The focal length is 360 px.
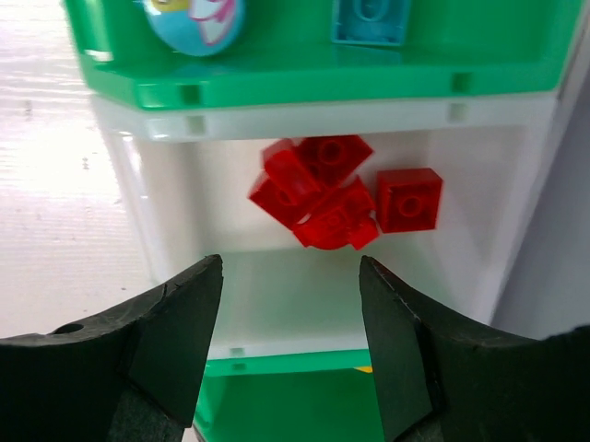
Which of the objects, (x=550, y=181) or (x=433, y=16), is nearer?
(x=433, y=16)

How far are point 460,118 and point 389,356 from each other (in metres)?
0.083

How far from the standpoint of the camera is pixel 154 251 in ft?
0.611

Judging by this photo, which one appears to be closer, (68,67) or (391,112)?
(391,112)

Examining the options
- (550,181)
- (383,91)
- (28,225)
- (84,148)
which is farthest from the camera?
(550,181)

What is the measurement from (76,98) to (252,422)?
23.9cm

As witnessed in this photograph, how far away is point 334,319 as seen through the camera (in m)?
0.185

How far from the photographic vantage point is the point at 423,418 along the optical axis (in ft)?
0.230

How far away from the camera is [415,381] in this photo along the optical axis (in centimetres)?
7.4

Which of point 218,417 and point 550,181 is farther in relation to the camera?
point 218,417

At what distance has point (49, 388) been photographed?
0.175 ft

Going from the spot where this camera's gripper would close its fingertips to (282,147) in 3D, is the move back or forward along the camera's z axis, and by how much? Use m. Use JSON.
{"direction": "forward", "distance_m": 0.021}

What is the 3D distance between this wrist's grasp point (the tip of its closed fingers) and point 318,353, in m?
0.058

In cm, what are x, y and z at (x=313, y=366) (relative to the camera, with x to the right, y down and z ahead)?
(0.6, 7.4, 18.1)

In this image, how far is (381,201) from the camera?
0.205 metres

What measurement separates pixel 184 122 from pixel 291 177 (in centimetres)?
6.7

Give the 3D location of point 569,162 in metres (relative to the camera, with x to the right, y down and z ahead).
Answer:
(0.174, -0.037, 0.233)

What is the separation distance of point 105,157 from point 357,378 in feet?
0.793

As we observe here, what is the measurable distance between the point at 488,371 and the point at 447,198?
160 mm

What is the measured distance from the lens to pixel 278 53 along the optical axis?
0.158 meters

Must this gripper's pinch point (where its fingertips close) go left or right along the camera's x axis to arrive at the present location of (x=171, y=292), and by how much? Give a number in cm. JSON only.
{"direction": "left", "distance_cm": 3.1}

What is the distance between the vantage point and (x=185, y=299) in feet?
0.346

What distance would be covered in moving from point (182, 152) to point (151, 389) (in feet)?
0.464

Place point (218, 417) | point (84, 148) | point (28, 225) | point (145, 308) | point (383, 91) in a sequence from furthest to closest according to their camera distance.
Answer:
point (218, 417) → point (28, 225) → point (84, 148) → point (383, 91) → point (145, 308)

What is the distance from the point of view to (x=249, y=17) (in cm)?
16.9

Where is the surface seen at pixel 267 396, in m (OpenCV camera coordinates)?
(-0.027, 0.138, 0.279)

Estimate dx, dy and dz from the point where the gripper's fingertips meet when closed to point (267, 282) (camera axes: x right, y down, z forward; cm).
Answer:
(-1.5, 1.8, 6.2)
